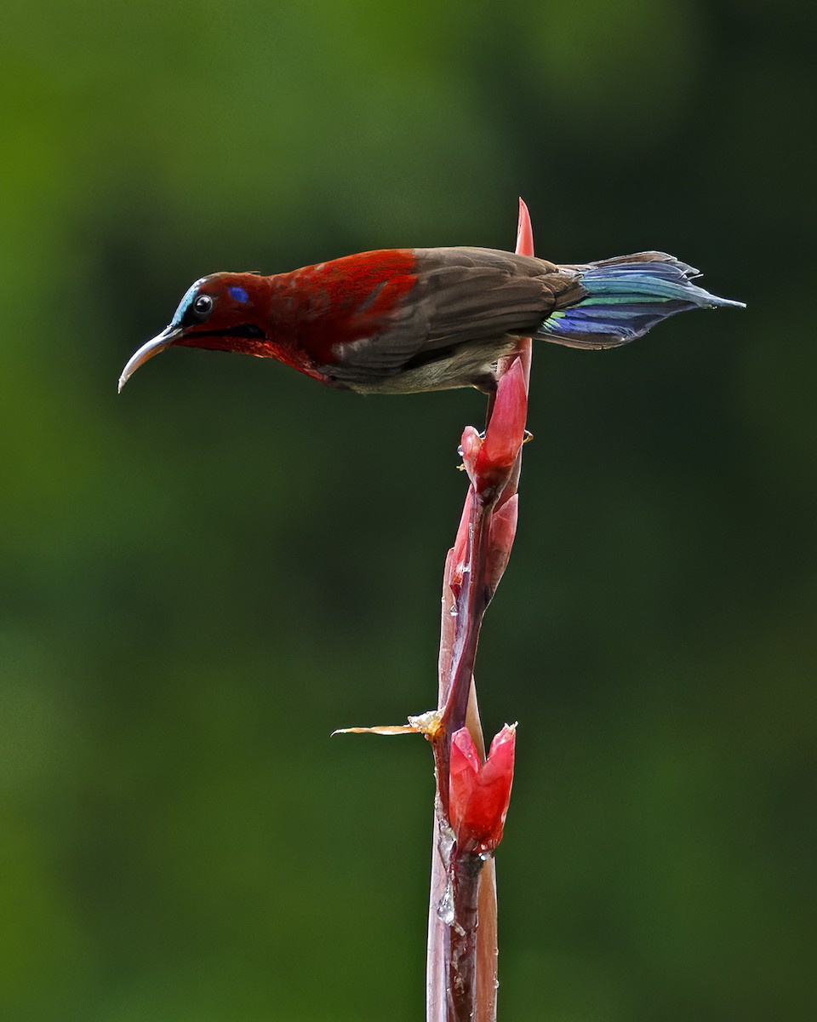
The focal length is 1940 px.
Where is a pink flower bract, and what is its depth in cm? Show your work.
Location: (480, 789)
Opposite edges: (474, 852), (505, 725)
Size in the image = sqrt((505 - 474)**2 + (852 - 725)**2) = 131 px
Real size ~ 2.3 cm
Depth = focal length * real size / size in the image = 1940 * 2.3 / 131 = 34.1 cm
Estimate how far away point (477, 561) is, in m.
0.345
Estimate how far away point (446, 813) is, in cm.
33.7
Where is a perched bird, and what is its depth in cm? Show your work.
Location: (425, 315)
Opposite edges: (129, 361), (737, 305)
Size in the image = sqrt((737 - 129)**2 + (361 - 305)**2) = 611 px
Real size ~ 12.9 cm
Depth = focal length * real size / size in the image = 1940 * 12.9 / 611 = 41.0 cm
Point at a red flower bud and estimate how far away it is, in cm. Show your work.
Location: (499, 434)
Opposite edges: (478, 492), (521, 364)
Size in the image = sqrt((521 - 478)**2 + (492 - 364)**2) = 135 px
Real size ~ 2.4 cm
Depth = focal length * real size / size in the image = 1940 * 2.4 / 135 = 34.5 cm
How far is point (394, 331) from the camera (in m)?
0.410
